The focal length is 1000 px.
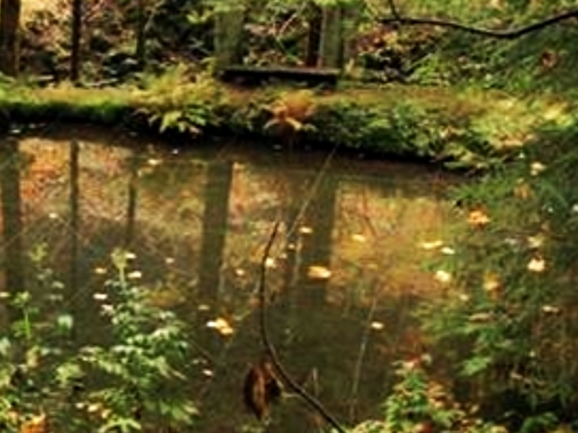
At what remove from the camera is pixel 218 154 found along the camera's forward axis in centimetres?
1135

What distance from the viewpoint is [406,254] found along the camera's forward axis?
8137mm

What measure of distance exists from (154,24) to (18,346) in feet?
34.0

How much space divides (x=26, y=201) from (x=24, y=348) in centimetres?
330

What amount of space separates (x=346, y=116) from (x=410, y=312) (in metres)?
4.80

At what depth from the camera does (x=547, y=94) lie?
212 inches

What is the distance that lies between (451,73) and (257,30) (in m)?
6.88

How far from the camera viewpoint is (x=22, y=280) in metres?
6.94

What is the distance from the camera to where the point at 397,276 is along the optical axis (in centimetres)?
761

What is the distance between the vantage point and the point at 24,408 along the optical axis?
16.4ft

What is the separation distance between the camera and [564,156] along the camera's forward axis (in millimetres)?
5017

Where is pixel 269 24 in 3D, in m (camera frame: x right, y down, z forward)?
(-0.32, -2.74, 14.79)

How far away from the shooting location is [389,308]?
699cm

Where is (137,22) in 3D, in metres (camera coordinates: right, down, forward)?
(-2.30, -2.98, 15.37)

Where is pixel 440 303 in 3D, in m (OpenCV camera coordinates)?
(0.87, 0.54, 6.76)

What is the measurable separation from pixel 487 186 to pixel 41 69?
10.9 metres

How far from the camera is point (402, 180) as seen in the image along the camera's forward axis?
411 inches

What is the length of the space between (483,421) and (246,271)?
245 cm
